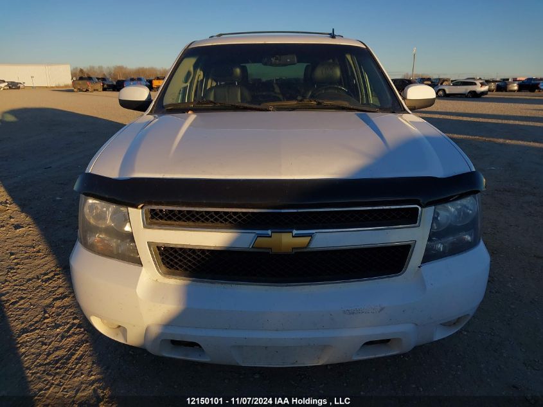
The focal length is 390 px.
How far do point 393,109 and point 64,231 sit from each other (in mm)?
3463

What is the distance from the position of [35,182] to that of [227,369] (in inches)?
201

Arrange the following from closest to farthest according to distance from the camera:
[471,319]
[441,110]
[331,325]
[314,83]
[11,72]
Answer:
[331,325]
[471,319]
[314,83]
[441,110]
[11,72]

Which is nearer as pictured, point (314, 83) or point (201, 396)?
point (201, 396)

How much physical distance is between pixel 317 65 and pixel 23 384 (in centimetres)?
299

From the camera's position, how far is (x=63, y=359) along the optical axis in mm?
2295

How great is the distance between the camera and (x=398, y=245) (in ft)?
5.70

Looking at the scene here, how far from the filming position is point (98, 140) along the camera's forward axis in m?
9.67

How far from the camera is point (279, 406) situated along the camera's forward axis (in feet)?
6.54

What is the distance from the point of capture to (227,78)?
10.9 feet

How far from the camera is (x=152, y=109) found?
2.97 m

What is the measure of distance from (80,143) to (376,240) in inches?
359

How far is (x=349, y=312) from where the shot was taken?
1.67 metres

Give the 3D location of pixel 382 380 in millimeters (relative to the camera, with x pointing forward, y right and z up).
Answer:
(2162, 612, -978)

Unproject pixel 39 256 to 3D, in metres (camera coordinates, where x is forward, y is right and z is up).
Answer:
(3.55, -2.11, -0.48)

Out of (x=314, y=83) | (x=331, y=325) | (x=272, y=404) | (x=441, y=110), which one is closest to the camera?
(x=331, y=325)

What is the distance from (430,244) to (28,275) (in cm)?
311

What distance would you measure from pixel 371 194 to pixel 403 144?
562mm

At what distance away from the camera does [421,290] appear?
68.4 inches

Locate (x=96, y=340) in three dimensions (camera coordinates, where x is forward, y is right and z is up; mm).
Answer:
(2477, -1112, -868)

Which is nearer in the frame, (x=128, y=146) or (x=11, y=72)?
(x=128, y=146)

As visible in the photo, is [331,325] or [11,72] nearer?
[331,325]

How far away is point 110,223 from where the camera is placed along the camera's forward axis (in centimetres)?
182
